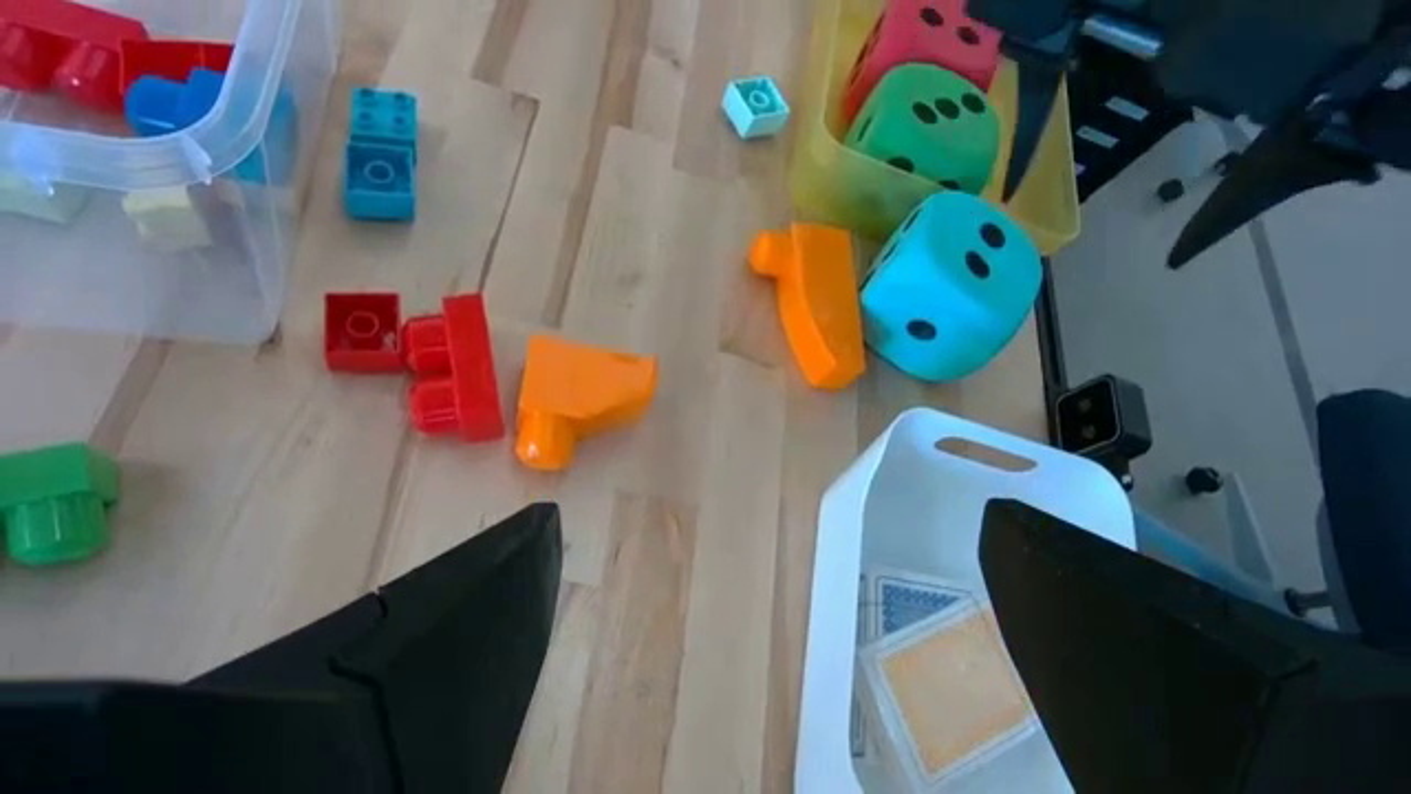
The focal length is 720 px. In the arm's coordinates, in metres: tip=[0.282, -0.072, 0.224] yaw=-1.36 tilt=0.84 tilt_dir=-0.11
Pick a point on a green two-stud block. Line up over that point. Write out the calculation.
Green two-stud block: pixel (56, 477)
Spot straight below the gripper: (560, 662)
Offset right in the image ≈ -0.190 m
Offset up in the image ≈ 0.056 m
Image right, in the arm's axes = (cos(yaw), sin(yaw)) = (cos(-1.36), sin(-1.36)) = (0.209, -0.978)
Image up, in the arm's axes = (-sin(yaw), cos(yaw)) = (0.978, 0.209)
Move = offset right × image right + offset up × image up = -0.190 × (0.209, -0.978) + 0.056 × (0.978, 0.209) = (0.015, 0.198) m
New position = tip + move = (0.282, -0.072) + (0.015, 0.198) = (0.297, 0.126) m
Length of the move = √(0.015² + 0.198²) = 0.199 m
Lined up before moving (within 0.02 m)? 0.199 ≥ 0.02, so no
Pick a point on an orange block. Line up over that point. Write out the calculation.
Orange block: pixel (589, 384)
Spot straight below the gripper: (560, 662)
Offset right in the image ≈ 0.000 m
Offset up in the image ≈ 0.123 m
Image right, in the arm's axes = (cos(yaw), sin(yaw)) = (cos(-1.36), sin(-1.36)) = (0.209, -0.978)
Image up, in the arm's axes = (-sin(yaw), cos(yaw)) = (0.978, 0.209)
Move = offset right × image right + offset up × image up = 0.000 × (0.209, -0.978) + 0.123 × (0.978, 0.209) = (0.120, 0.026) m
New position = tip + move = (0.282, -0.072) + (0.120, 0.026) = (0.402, -0.046) m
Length of the move = √(0.120² + 0.026²) = 0.123 m
Lined up before moving (within 0.02 m)? 0.123 ≥ 0.02, so no
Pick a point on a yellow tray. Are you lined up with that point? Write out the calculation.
Yellow tray: pixel (854, 195)
Spot straight below the gripper: (560, 662)
Offset right in the image ≈ 0.152 m
Offset up in the image ≈ 0.273 m
Image right, in the arm's axes = (cos(yaw), sin(yaw)) = (cos(-1.36), sin(-1.36)) = (0.209, -0.978)
Image up, in the arm's axes = (-sin(yaw), cos(yaw)) = (0.978, 0.209)
Move = offset right × image right + offset up × image up = 0.152 × (0.209, -0.978) + 0.273 × (0.978, 0.209) = (0.299, -0.092) m
New position = tip + move = (0.282, -0.072) + (0.299, -0.092) = (0.581, -0.164) m
Length of the move = √(0.299² + (-0.092)²) = 0.313 m
Lined up (within 0.02 m)? 0.313 ≥ 0.02, so no
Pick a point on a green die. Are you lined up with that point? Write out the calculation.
Green die: pixel (929, 122)
Spot straight below the gripper: (560, 662)
Offset right in the image ≈ 0.183 m
Offset up in the image ≈ 0.305 m
Image right, in the arm's axes = (cos(yaw), sin(yaw)) = (cos(-1.36), sin(-1.36)) = (0.209, -0.978)
Image up, in the arm's axes = (-sin(yaw), cos(yaw)) = (0.978, 0.209)
Move = offset right × image right + offset up × image up = 0.183 × (0.209, -0.978) + 0.305 × (0.978, 0.209) = (0.337, -0.115) m
New position = tip + move = (0.282, -0.072) + (0.337, -0.115) = (0.619, -0.187) m
Length of the move = √(0.337² + (-0.115)²) = 0.356 m
Lined up (within 0.02 m)? 0.356 ≥ 0.02, so no
